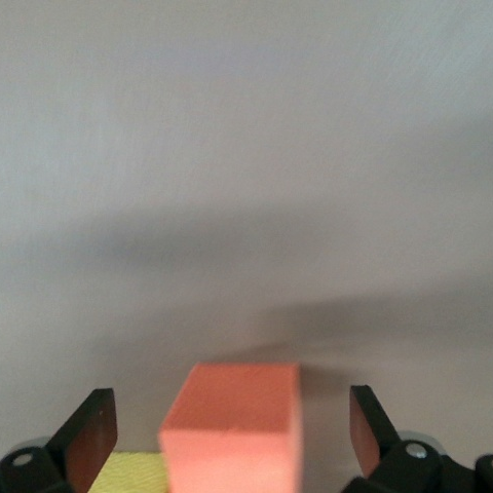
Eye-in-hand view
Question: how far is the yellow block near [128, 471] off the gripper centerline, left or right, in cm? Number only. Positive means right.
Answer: -7

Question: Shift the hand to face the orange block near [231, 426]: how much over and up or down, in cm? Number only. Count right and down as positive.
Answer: 0, 2

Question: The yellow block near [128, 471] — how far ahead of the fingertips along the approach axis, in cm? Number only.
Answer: 7

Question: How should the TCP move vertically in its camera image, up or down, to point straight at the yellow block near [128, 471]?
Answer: down

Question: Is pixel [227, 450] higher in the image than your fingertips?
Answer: no

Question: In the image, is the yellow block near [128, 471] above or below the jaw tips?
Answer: below

